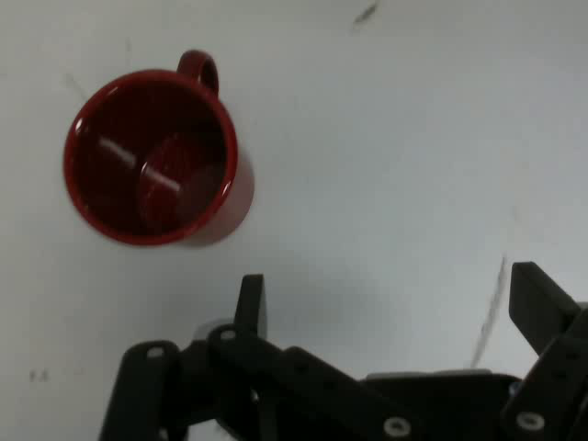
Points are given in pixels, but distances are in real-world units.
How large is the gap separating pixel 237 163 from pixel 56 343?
18.8 centimetres

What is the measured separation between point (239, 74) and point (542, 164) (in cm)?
21.6

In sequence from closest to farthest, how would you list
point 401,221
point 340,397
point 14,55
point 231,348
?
point 340,397 → point 231,348 → point 401,221 → point 14,55

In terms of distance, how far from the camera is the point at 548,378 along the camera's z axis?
0.106 metres

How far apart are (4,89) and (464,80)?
1.082 feet

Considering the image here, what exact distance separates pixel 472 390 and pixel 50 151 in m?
0.366

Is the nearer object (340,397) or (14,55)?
(340,397)

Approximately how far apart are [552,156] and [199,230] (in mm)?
239

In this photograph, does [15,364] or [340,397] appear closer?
[340,397]

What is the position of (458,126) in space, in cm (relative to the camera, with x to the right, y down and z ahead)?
(11.2, -6.4, 38.1)

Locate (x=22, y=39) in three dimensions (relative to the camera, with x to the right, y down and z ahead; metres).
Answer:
(-0.201, -0.133, 0.414)

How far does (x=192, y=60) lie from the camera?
1.108 feet

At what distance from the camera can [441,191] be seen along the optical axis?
0.371 m

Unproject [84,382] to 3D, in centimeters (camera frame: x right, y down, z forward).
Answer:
(-14.0, 10.9, 37.3)

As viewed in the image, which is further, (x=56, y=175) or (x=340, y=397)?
(x=56, y=175)

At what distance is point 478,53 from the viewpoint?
389 millimetres

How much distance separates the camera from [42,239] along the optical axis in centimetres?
39.1

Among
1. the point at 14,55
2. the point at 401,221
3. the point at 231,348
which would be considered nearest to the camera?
the point at 231,348

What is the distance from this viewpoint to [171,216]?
1.254ft

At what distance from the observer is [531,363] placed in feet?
1.171

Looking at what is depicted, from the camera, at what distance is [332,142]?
384 mm

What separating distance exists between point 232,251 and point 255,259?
1.7cm

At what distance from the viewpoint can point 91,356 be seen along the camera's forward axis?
0.375 metres
